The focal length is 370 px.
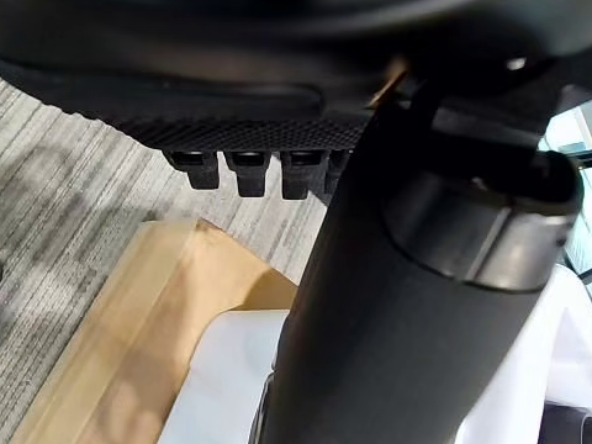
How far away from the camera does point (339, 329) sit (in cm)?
7.1

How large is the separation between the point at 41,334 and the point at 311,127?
50.4 centimetres

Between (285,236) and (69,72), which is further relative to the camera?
(285,236)

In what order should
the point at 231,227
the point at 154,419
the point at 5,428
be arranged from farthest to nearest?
the point at 231,227 → the point at 5,428 → the point at 154,419

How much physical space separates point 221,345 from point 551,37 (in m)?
0.348

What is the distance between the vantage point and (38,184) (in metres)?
0.448

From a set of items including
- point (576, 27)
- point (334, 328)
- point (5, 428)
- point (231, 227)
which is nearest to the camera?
point (576, 27)

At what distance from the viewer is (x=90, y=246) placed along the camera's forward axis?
18.70 inches

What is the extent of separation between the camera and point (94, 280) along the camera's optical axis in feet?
1.565

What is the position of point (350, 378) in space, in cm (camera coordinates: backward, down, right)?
(-7.3, 3.0, 1.1)

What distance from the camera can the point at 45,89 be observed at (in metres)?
0.061

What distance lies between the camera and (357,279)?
0.217ft

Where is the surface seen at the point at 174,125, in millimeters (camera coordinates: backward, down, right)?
(-81, -21, -27)

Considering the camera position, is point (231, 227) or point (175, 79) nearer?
point (175, 79)

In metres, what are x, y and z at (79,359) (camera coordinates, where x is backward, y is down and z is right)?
(-0.414, 0.158, -0.248)

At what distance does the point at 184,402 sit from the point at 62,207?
0.959 feet

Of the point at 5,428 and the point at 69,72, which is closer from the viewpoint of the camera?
the point at 69,72

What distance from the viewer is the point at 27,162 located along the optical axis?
0.444 meters

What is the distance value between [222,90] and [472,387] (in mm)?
71

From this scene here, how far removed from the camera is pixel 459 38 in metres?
0.051

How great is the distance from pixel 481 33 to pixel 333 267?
4.2 cm

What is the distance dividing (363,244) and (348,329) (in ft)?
0.058

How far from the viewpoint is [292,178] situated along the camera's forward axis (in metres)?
0.145
